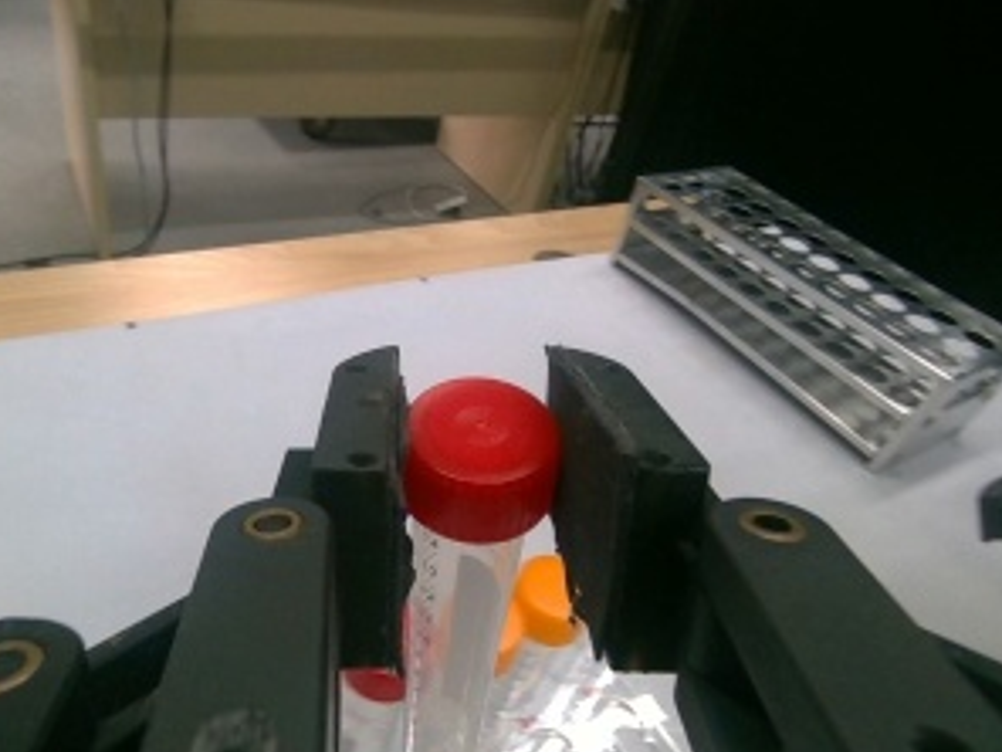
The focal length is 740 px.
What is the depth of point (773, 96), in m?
1.247
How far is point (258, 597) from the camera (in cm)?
6.2
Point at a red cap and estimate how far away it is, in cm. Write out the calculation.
Pixel: (482, 462)
Edge pixels: (480, 381), (480, 540)
Size in pixels = 540 − 381 = 159 px
Physical size ≈ 2.2 cm
Distance = focal length × physical size / size in pixels = 740 × 2.2 / 159 = 10.2 cm
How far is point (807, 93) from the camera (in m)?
1.188
